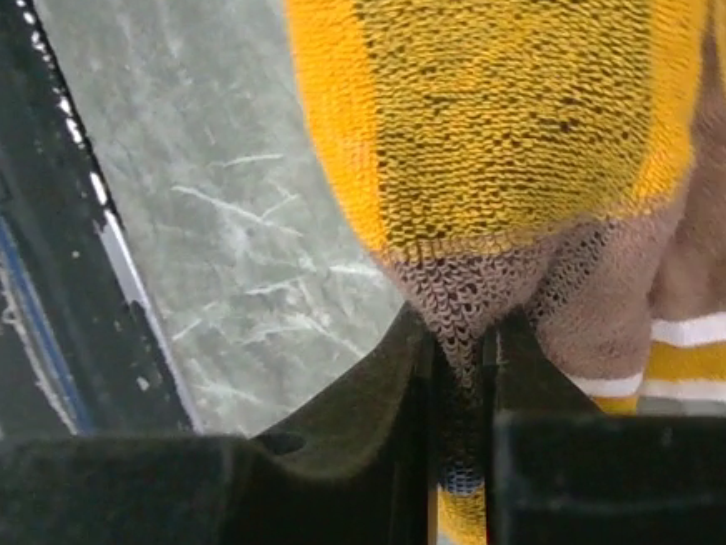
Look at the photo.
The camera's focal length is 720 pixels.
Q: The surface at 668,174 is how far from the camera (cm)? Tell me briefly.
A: 11.3 centimetres from the camera.
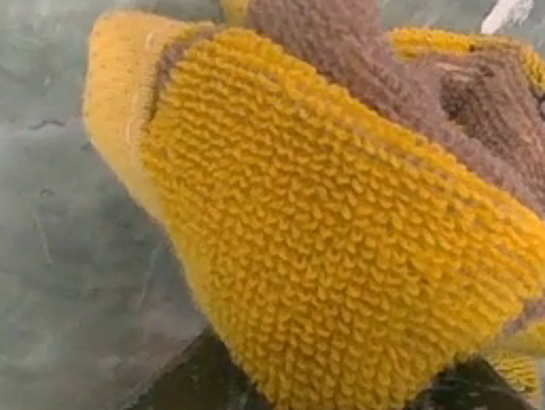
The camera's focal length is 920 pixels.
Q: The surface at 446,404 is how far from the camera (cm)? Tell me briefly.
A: 8.7 centimetres from the camera.
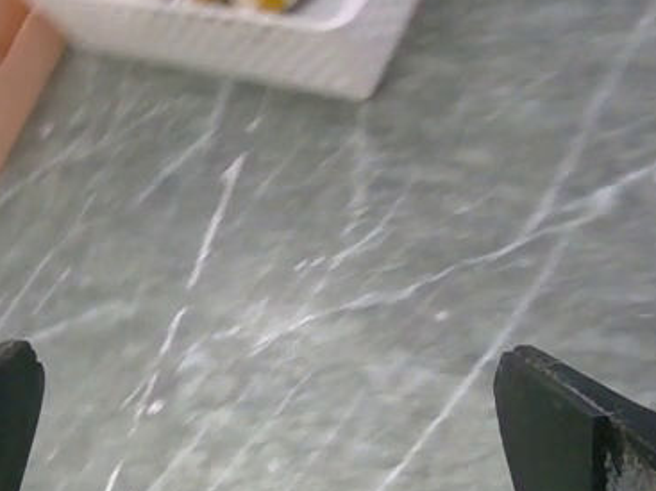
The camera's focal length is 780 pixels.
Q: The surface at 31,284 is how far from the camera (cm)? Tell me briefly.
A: 53.1 centimetres from the camera.
